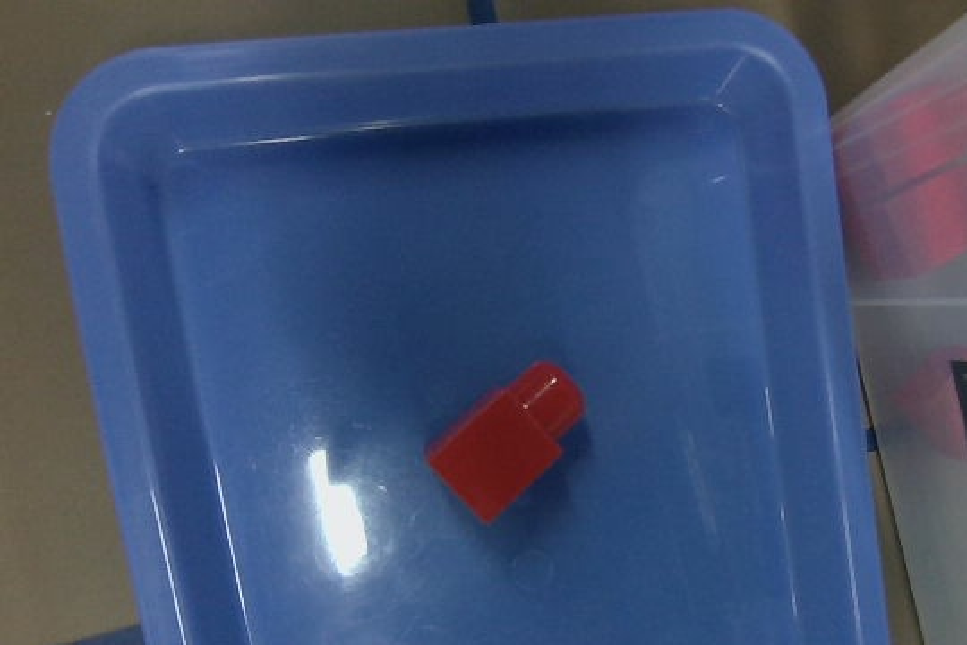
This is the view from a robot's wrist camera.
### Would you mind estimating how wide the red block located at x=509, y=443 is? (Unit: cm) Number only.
3.2

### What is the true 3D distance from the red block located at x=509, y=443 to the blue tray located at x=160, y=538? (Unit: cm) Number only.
11.3

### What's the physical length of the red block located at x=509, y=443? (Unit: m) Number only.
0.058

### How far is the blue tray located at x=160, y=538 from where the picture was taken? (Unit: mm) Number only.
256

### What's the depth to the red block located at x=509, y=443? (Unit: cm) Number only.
28.1

